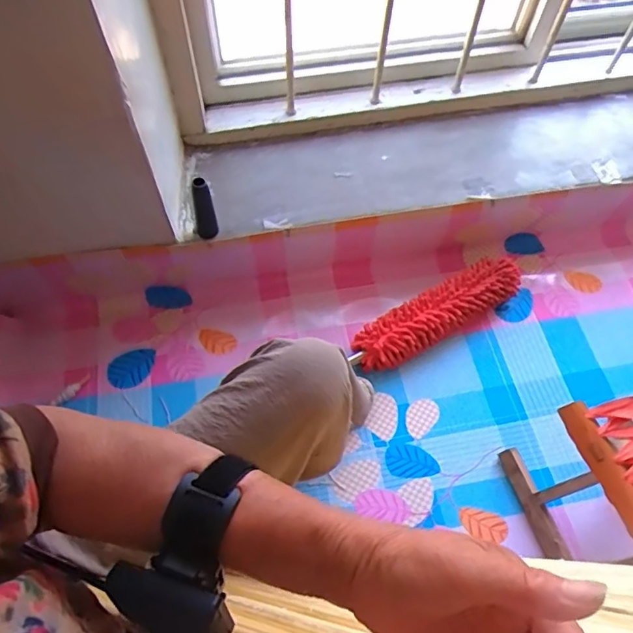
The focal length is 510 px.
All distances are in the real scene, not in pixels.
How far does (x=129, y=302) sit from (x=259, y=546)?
2.494 ft

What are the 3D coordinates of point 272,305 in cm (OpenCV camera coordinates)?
(-8.7, -2.3, 101.3)

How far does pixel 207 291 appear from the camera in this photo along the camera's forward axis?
0.97 metres

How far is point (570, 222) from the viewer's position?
3.360 feet

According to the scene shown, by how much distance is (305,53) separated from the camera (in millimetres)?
979

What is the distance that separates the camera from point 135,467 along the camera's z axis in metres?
0.29

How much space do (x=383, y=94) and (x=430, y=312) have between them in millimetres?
430

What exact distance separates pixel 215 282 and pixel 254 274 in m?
0.07

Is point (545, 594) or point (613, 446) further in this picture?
point (613, 446)

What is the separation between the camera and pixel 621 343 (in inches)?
36.97

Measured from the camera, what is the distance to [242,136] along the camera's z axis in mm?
999

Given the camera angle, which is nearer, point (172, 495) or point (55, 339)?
point (172, 495)

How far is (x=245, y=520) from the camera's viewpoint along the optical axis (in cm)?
28.2

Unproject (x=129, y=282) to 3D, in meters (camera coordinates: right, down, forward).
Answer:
(-0.338, -0.062, 0.929)

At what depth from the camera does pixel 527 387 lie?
89.9 cm

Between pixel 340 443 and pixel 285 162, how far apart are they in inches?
23.74

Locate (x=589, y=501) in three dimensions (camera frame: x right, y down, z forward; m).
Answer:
(0.430, 0.291, 0.806)

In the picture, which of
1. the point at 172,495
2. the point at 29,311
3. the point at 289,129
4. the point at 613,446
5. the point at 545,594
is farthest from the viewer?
the point at 289,129

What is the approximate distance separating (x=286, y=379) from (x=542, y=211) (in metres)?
0.75

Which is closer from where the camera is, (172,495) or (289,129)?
(172,495)

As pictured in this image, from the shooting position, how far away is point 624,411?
24.81 inches

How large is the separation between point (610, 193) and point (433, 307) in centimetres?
40.9

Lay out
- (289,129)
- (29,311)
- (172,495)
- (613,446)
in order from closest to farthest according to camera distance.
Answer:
(172,495)
(613,446)
(29,311)
(289,129)
